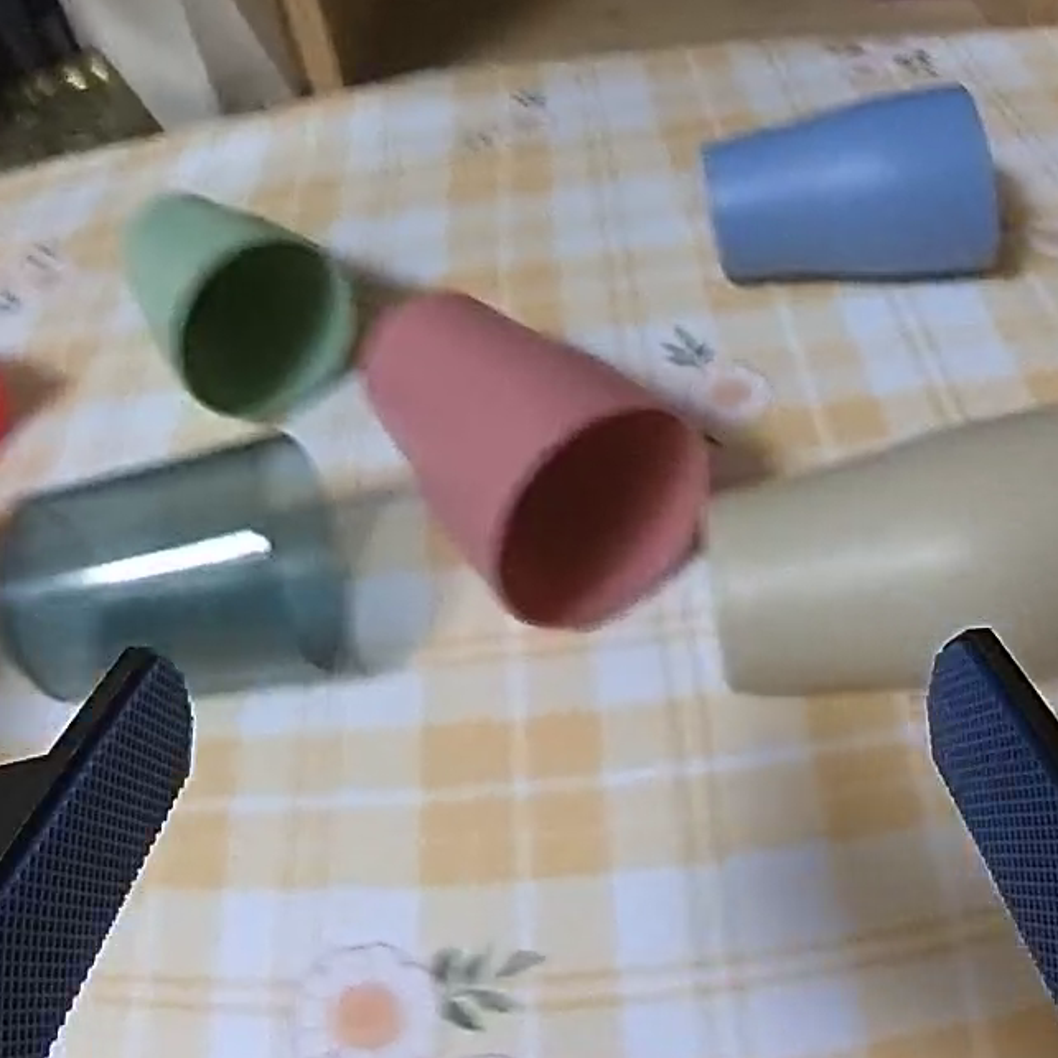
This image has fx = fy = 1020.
Spin the picture half a turn in its own plane. Which side of the green cup located at [251, 313] is the blue cup located at [882, 187] on then, left or right?

left

If the green cup located at [251, 313] were dragged vertically to the bottom of the photo, would the bottom-left quarter contain it?

yes

